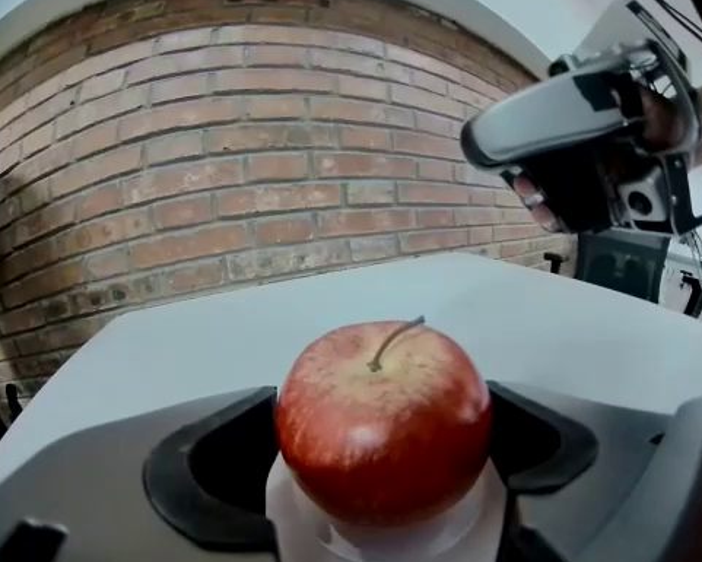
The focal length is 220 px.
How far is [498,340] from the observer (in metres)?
0.18

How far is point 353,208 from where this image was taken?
44.2 cm

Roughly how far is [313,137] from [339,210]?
15.0 centimetres

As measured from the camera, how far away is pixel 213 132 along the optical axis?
0.32 metres

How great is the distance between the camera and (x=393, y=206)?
47.0 centimetres

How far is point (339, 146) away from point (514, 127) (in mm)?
403

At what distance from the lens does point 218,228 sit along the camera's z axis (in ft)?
1.20

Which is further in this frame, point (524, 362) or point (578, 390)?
point (524, 362)

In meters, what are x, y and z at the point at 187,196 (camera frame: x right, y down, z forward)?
(-0.286, -0.146, 0.336)

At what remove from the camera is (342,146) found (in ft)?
1.32

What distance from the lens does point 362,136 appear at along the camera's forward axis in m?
0.41

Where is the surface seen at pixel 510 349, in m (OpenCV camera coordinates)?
(0.144, 0.063, 0.164)

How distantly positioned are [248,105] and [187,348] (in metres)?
0.40

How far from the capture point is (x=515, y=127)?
0.06 metres

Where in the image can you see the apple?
[381,421]

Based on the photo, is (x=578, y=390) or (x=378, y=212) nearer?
(x=578, y=390)

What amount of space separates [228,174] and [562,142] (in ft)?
1.45
